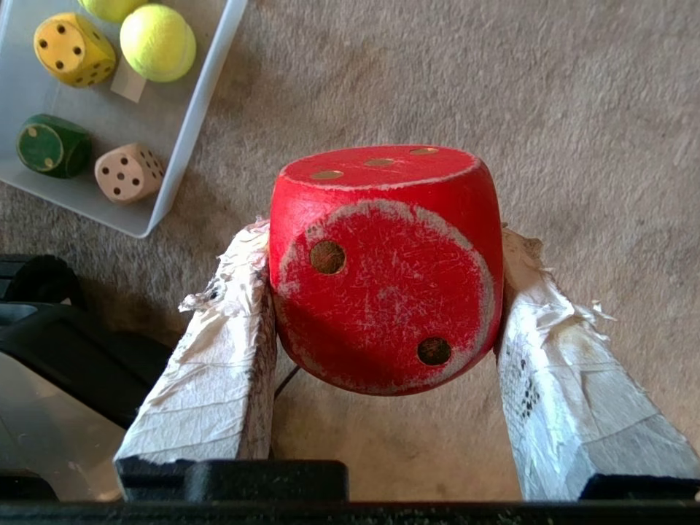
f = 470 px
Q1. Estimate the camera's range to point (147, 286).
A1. 55.0 centimeters

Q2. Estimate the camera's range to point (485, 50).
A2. 48.7 centimeters

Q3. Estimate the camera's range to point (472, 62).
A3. 49.0 centimeters

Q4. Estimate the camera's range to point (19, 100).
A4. 46.0 centimeters

